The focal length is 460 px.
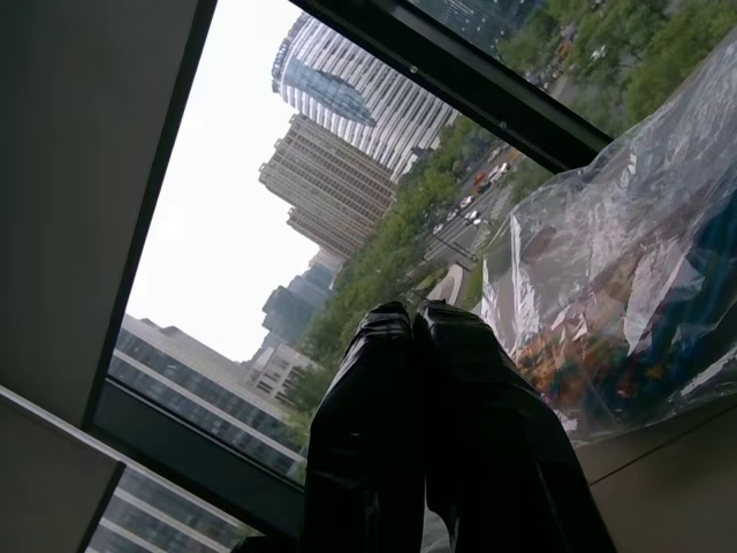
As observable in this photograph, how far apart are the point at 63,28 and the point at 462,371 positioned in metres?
1.04

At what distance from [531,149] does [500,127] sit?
0.07 m

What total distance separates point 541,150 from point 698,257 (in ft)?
2.02

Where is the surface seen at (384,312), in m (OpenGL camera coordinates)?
(0.004, -0.006, -0.088)

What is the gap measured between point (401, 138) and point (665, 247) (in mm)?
844

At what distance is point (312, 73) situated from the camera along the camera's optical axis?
975mm

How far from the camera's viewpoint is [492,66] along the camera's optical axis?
31.03 inches

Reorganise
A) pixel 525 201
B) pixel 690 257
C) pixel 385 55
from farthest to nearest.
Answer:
pixel 385 55, pixel 525 201, pixel 690 257

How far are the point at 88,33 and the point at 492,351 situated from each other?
1.01 metres

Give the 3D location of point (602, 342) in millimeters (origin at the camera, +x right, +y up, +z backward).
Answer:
(146, -37, -276)

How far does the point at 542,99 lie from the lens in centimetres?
80.3

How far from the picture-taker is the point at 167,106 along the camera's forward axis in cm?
86.5

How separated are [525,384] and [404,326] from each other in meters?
0.02

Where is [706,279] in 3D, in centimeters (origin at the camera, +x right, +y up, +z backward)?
(18.4, 0.1, -24.1)

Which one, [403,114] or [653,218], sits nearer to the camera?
[653,218]

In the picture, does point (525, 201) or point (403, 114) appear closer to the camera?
point (525, 201)

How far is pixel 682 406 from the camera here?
0.813ft

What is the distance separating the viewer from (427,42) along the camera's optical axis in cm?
77.1

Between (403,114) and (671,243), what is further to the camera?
(403,114)

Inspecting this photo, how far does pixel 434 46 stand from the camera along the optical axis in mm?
771

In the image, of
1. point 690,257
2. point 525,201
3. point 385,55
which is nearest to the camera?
point 690,257

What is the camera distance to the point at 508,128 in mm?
804

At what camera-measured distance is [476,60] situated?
0.78 metres
